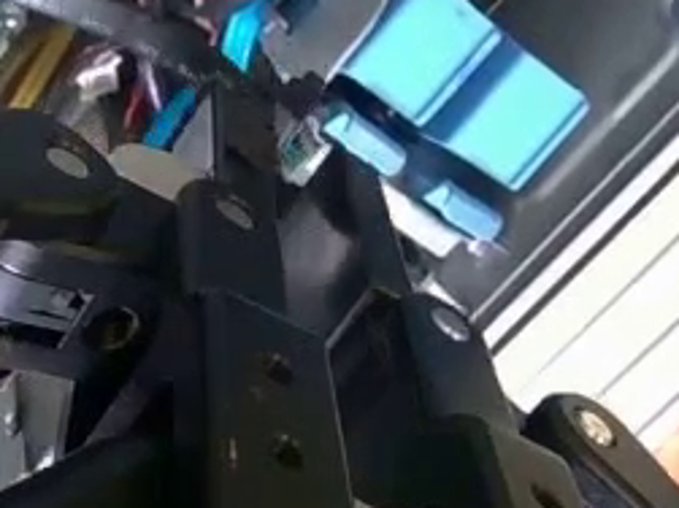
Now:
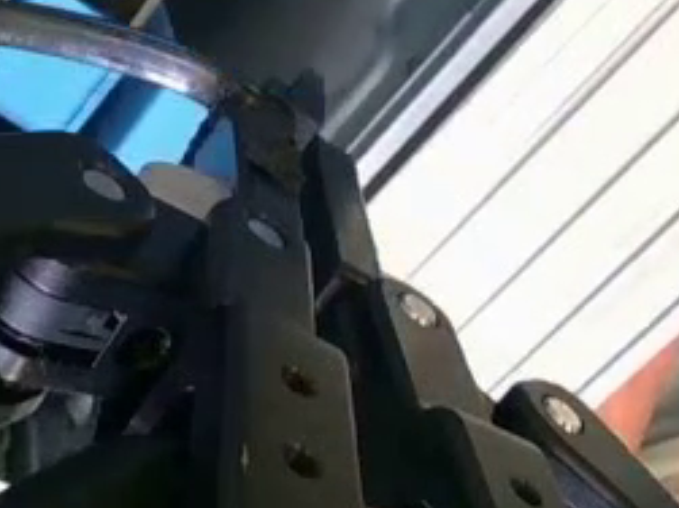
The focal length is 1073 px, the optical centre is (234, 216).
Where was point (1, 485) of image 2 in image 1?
hidden
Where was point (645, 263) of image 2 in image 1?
out of view
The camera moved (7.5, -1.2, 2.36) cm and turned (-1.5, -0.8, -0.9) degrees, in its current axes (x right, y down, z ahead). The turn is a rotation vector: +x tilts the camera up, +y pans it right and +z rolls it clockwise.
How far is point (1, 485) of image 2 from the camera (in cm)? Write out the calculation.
Match in image 1: hidden, so can't triangulate
Estimated depth: about 23.2 cm
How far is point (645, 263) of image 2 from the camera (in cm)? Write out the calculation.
Match in image 1: out of view, so can't triangulate
Estimated depth: about 45.4 cm
